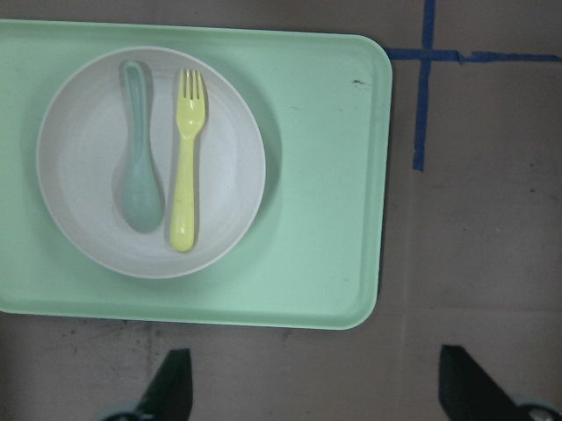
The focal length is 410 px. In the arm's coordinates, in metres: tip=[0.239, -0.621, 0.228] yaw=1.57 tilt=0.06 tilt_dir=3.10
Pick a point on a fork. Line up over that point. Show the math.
Fork: at (190, 113)
Spot straight below the gripper: (297, 261)
Error right in the image ≈ -0.093 m
Error up in the image ≈ 0.139 m
Image right, in the arm's axes = (cos(yaw), sin(yaw)) = (cos(1.57), sin(1.57)) = (0.001, 1.000)
Image up, in the arm's axes = (-sin(yaw), cos(yaw)) = (-1.000, 0.001)
Move = error right · image right + error up · image up = -0.093 · (0.001, 1.000) + 0.139 · (-1.000, 0.001) = (-0.139, -0.093) m
New position = tip + move = (0.239, -0.621) + (-0.139, -0.093) = (0.100, -0.714) m
Length of the move = √((-0.139)² + (-0.093)²) = 0.167 m
Lined up already (within 0.02 m)? 0.167 ≥ 0.02, so no
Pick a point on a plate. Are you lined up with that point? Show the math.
Plate: at (82, 133)
Spot straight below the gripper: (297, 261)
Error right in the image ≈ -0.193 m
Error up in the image ≈ 0.125 m
Image right, in the arm's axes = (cos(yaw), sin(yaw)) = (cos(1.57), sin(1.57)) = (0.001, 1.000)
Image up, in the arm's axes = (-sin(yaw), cos(yaw)) = (-1.000, 0.001)
Move = error right · image right + error up · image up = -0.193 · (0.001, 1.000) + 0.125 · (-1.000, 0.001) = (-0.125, -0.193) m
New position = tip + move = (0.239, -0.621) + (-0.125, -0.193) = (0.114, -0.814) m
Length of the move = √((-0.125)² + (-0.193)²) = 0.230 m
Lined up (within 0.02 m)? 0.230 ≥ 0.02, so no
